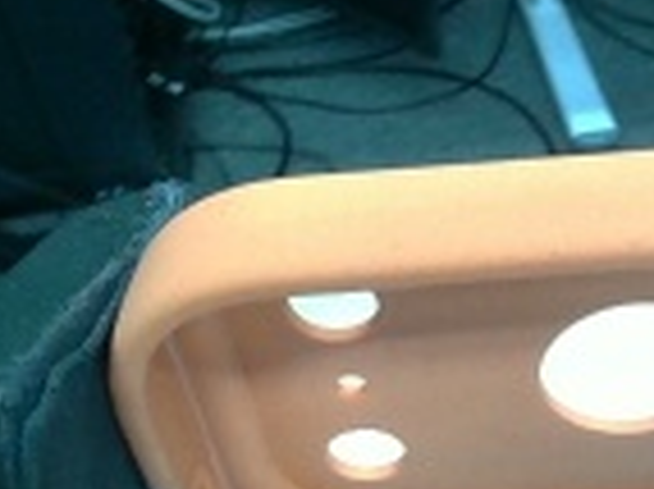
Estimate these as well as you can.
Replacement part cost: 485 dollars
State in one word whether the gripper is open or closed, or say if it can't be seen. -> Unseen
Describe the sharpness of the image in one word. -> Blurry
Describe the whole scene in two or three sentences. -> A pale orange, hollow object with a rounded corner and several round or oval holes fills much of the foreground, with bright light showing through the holes. Behind it are dark cables and a light blue bar on a dark teal surface, and dark teal fabric is visible at the left.
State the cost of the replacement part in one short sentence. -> The replacement part costs 485 dollars.
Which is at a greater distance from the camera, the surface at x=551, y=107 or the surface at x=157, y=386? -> The surface at x=551, y=107
